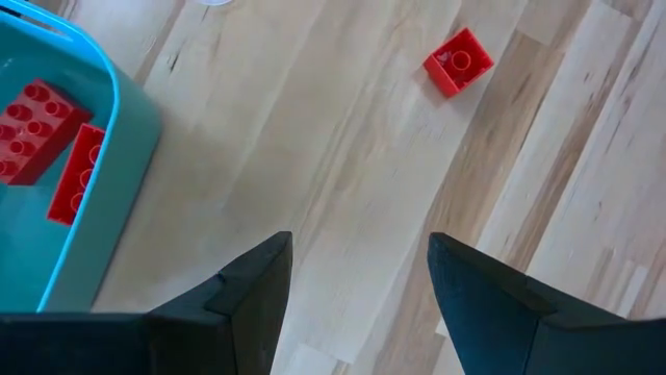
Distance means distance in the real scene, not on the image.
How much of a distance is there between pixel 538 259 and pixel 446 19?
0.19 metres

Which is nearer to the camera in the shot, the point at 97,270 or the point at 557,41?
the point at 97,270

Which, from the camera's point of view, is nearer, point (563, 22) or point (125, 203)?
point (125, 203)

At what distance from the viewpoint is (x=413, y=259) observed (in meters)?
0.24

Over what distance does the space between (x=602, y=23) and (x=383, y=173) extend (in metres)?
0.20

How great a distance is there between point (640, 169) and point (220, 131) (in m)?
0.32

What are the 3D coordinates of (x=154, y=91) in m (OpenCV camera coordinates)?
(-0.127, -0.070, 0.235)

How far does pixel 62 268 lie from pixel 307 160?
5.88 inches

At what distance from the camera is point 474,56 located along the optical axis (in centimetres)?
23.0

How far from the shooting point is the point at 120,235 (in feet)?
0.77

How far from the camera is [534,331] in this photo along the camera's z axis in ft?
0.20

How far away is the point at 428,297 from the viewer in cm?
24.6

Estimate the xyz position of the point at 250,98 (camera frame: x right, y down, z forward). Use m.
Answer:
(-0.060, -0.066, 0.239)

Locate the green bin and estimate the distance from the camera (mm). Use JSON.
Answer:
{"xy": [99, 198], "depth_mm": 174}

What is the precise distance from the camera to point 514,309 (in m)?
0.07

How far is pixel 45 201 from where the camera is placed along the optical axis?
23.1 cm

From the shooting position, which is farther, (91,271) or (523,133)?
(523,133)

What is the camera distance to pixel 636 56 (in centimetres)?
25.4
